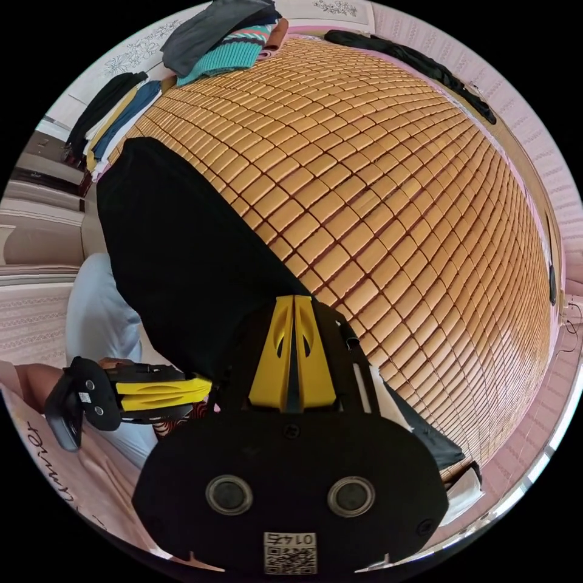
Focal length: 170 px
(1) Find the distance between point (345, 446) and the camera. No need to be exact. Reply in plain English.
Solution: 4 cm from the camera.
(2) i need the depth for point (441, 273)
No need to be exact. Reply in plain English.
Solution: Roughly 18 cm.
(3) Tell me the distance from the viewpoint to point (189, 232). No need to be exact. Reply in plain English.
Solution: Roughly 18 cm.
